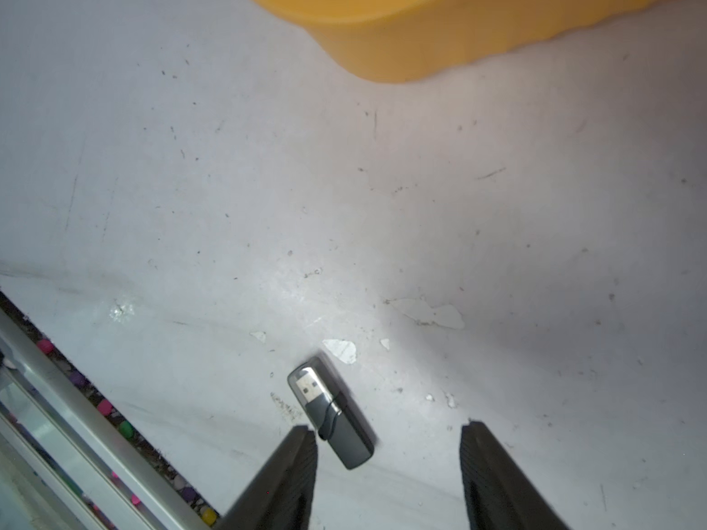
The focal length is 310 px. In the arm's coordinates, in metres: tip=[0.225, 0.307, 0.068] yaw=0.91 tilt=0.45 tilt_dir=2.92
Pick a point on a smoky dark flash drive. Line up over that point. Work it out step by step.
Smoky dark flash drive: pixel (319, 394)
Going straight down, the gripper lands at: (409, 372)
Offset right in the picture ≈ -0.043 m
Offset up in the picture ≈ -0.011 m
Picture right, in the arm's axes = (cos(yaw), sin(yaw)) = (cos(0.91), sin(0.91)) = (0.614, 0.790)
Picture up, in the arm's axes = (-sin(yaw), cos(yaw)) = (-0.790, 0.614)
Move = offset right × picture right + offset up × picture up = -0.043 × (0.614, 0.790) + (-0.011) × (-0.790, 0.614) = (-0.018, -0.041) m
Target = tip + move = (0.225, 0.307) + (-0.018, -0.041) = (0.207, 0.266) m
Length of the move = √((-0.018)² + (-0.041)²) = 0.045 m
Lined up before moving (within 0.02 m)? 0.045 ≥ 0.02, so no
